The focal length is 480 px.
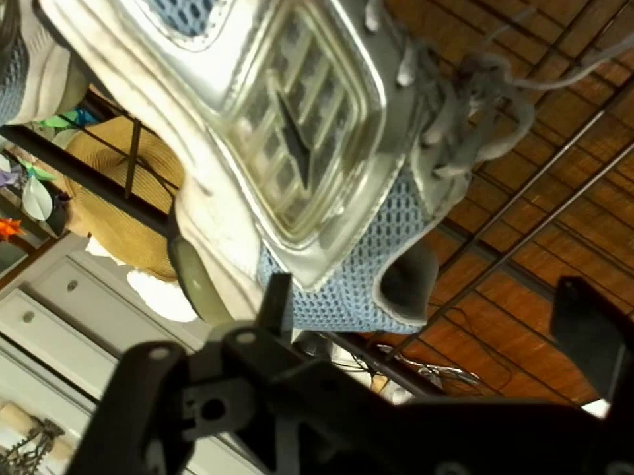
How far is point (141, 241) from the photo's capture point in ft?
2.297

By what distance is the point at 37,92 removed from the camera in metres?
0.246

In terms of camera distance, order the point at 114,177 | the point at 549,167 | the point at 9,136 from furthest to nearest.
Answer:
1. the point at 114,177
2. the point at 549,167
3. the point at 9,136

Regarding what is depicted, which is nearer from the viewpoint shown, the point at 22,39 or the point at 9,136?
the point at 22,39

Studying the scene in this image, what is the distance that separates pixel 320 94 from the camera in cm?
13.9

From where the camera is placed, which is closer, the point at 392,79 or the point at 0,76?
the point at 392,79

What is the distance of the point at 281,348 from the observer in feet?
0.367

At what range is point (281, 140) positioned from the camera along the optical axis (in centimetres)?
14.8

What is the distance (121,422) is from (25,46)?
7.99 inches

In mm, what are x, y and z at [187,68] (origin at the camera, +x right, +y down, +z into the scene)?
(-37, -48, 139)

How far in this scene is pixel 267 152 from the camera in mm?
151

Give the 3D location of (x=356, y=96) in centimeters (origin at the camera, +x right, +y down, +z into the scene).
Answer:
(1.1, -4.0, 13.7)

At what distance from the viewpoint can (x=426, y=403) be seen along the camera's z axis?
9.2 cm

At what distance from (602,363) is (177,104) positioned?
14.2cm

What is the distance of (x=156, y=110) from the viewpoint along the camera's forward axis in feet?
0.505

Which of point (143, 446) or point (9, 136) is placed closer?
point (143, 446)

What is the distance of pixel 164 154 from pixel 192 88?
59.2 cm

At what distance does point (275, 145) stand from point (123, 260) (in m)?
0.686

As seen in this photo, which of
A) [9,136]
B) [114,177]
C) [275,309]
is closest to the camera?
[275,309]

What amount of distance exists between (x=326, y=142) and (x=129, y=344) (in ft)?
6.187

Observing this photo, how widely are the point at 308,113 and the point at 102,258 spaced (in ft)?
6.490

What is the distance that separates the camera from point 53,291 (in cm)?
181.6

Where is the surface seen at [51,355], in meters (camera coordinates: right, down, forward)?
(-0.920, 0.411, 1.702)
